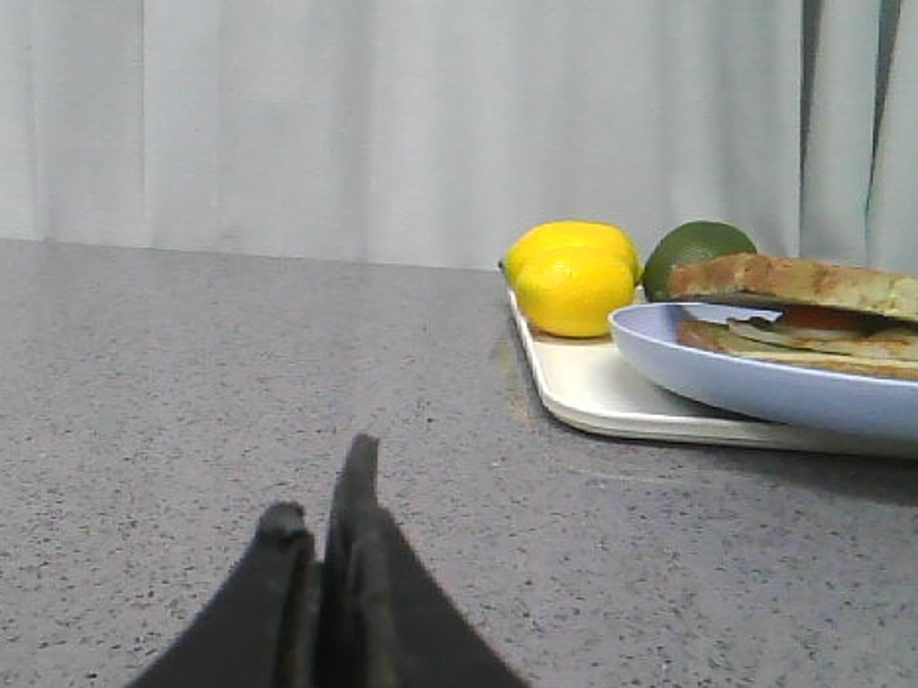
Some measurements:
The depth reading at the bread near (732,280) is 46 centimetres.
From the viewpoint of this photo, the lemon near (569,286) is 57 centimetres away.
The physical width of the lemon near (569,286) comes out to 7 centimetres.
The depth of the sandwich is 47 centimetres.
